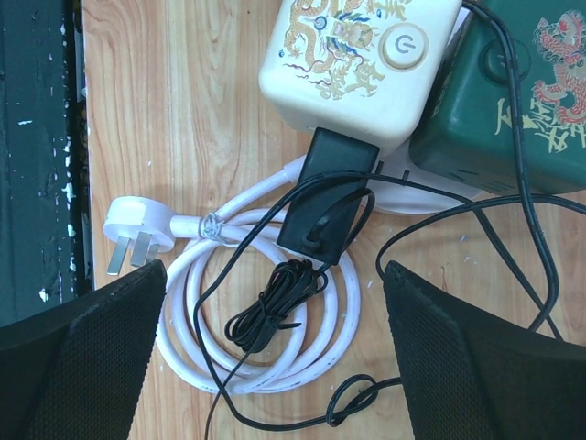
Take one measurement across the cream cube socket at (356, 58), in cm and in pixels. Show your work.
Real size ≈ 5.5 cm
Edge pixels: (272, 33), (432, 81)
Apparent size = √((432 - 272)² + (81 - 33)²) = 167 px
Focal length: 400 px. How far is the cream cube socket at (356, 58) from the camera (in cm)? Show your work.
Depth = focal length · real size / apparent size = 400 · 5.5 / 167 = 13.2 cm
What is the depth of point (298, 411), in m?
0.22
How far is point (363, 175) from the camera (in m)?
0.14
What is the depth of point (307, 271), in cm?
18.9
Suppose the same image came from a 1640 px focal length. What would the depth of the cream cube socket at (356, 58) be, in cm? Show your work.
Depth = focal length · real size / apparent size = 1640 · 5.5 / 167 = 54.0 cm
